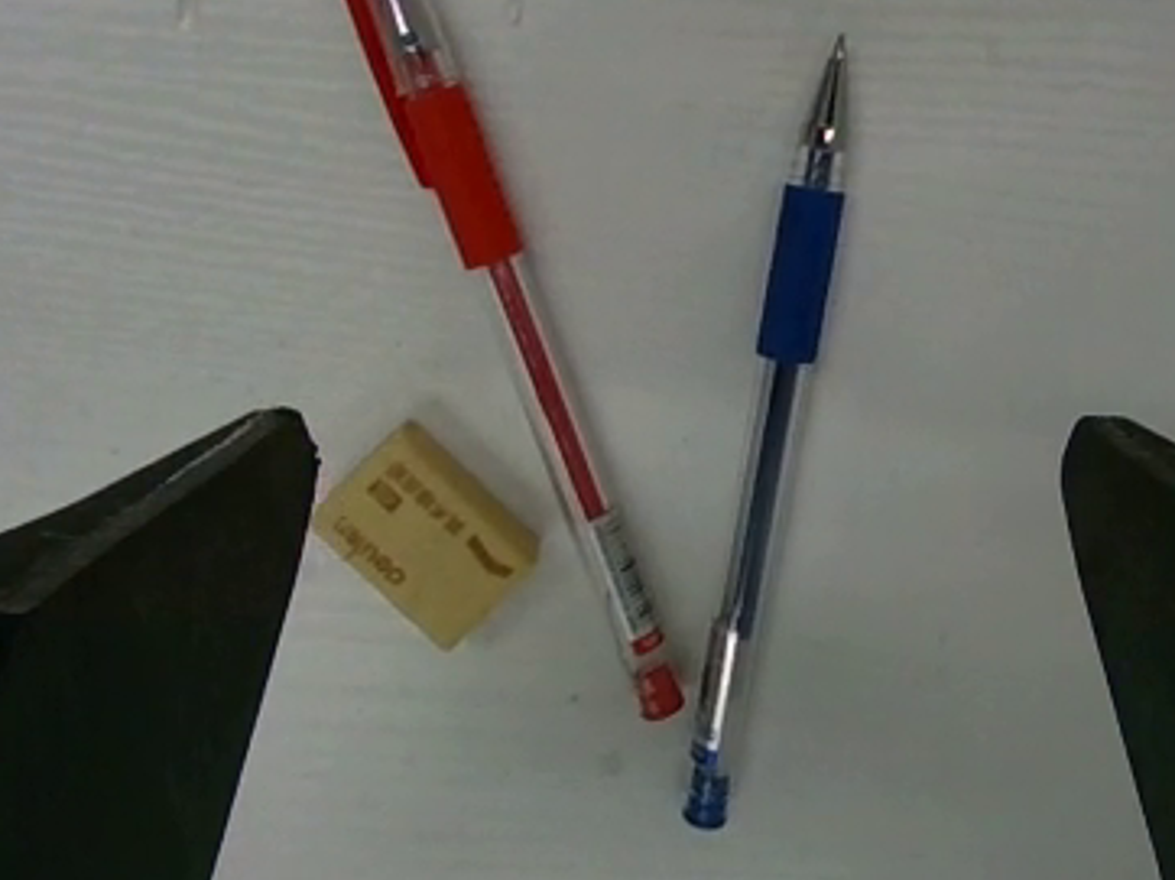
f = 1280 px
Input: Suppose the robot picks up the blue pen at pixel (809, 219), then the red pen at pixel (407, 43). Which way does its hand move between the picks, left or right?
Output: left
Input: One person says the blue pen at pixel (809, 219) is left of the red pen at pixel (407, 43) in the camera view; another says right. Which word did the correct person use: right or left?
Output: right
